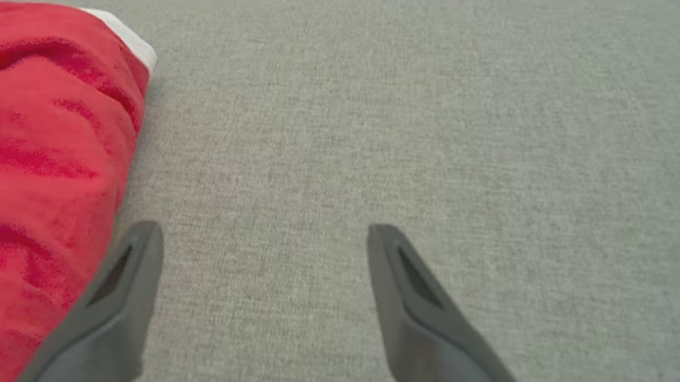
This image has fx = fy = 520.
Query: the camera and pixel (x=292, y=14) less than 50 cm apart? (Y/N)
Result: Y.
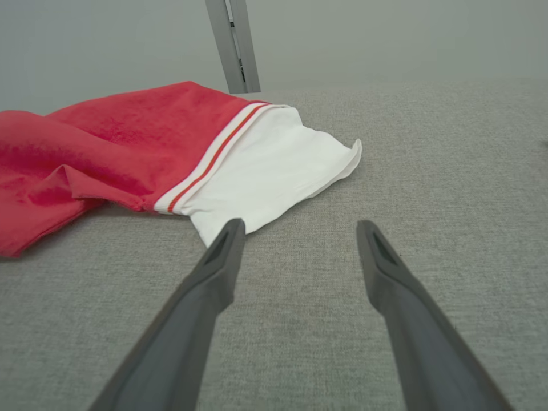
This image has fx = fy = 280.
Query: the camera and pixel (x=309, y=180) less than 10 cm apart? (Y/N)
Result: N.
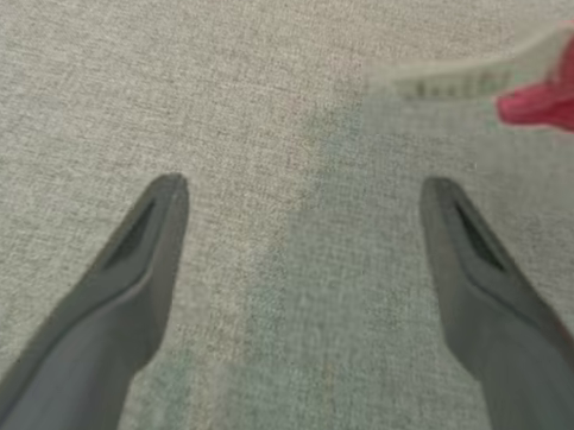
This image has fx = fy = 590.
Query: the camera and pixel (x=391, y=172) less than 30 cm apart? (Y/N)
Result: Y.
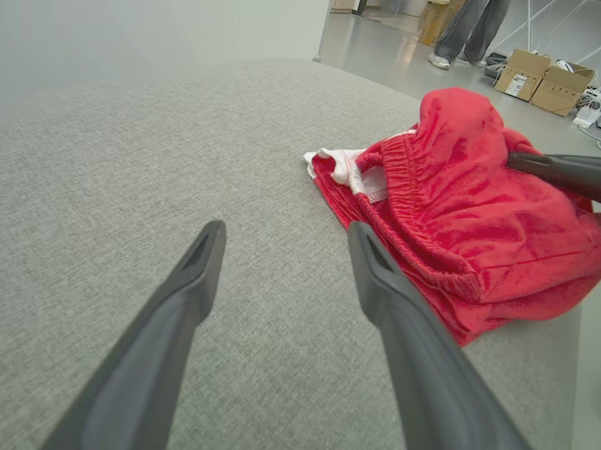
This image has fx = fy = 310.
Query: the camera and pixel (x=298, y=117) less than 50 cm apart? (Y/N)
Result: Y.
